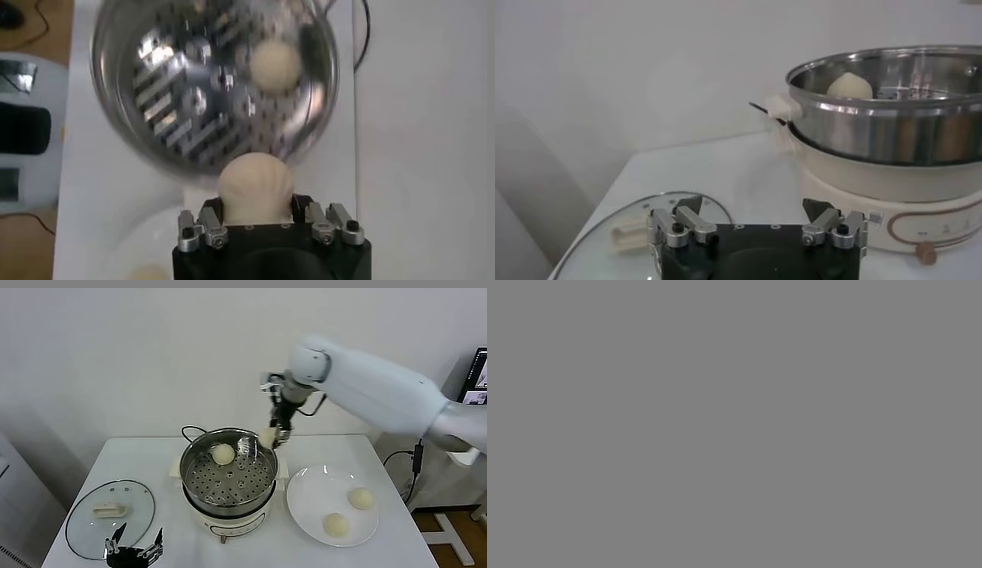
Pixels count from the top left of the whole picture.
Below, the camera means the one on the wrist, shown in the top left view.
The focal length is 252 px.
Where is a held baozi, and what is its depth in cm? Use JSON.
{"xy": [255, 188], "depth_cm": 22.0}
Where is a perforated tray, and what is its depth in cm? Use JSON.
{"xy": [190, 106], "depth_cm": 35.9}
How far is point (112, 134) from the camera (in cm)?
47.3
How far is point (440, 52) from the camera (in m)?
0.63
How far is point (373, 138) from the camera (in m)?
0.58
